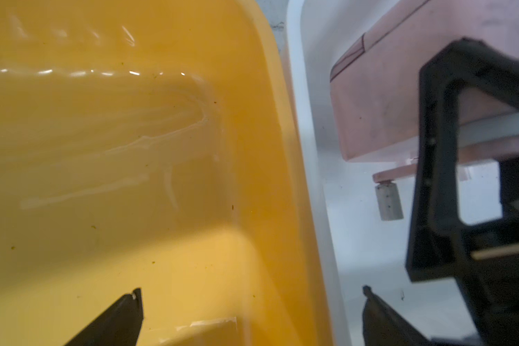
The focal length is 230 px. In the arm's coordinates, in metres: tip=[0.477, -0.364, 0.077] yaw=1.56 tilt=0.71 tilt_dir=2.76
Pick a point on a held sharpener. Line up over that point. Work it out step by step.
Held sharpener: pixel (409, 70)
Spot straight below the gripper: (218, 272)
Gap right in the picture ≈ 0.074 m
Gap up in the picture ≈ 0.096 m
Picture right, in the arm's axes = (cos(yaw), sin(yaw)) = (cos(1.56), sin(1.56)) = (0.011, 1.000)
Picture up, in the arm's axes = (-sin(yaw), cos(yaw)) = (-1.000, 0.011)
Move = gap right × picture right + gap up × picture up = 0.074 × (0.011, 1.000) + 0.096 × (-1.000, 0.011) = (-0.095, 0.075) m
Goal = tip + move = (0.477, -0.364) + (-0.095, 0.075) = (0.382, -0.289) m
Length of the move = √((-0.095)² + 0.075²) = 0.121 m
Lined up to begin with (within 0.02 m)? 0.121 ≥ 0.02, so no
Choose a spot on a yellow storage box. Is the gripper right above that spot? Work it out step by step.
Yellow storage box: pixel (86, 143)
Spot straight below the gripper: (218, 272)
Gap right in the picture ≈ -0.083 m
Gap up in the picture ≈ 0.076 m
Picture right, in the arm's axes = (cos(yaw), sin(yaw)) = (cos(1.56), sin(1.56)) = (0.011, 1.000)
Picture up, in the arm's axes = (-sin(yaw), cos(yaw)) = (-1.000, 0.011)
Move = gap right × picture right + gap up × picture up = -0.083 × (0.011, 1.000) + 0.076 × (-1.000, 0.011) = (-0.077, -0.082) m
Goal = tip + move = (0.477, -0.364) + (-0.077, -0.082) = (0.400, -0.446) m
Length of the move = √((-0.077)² + (-0.082)²) = 0.112 m
Lined up (within 0.02 m)? 0.112 ≥ 0.02, so no
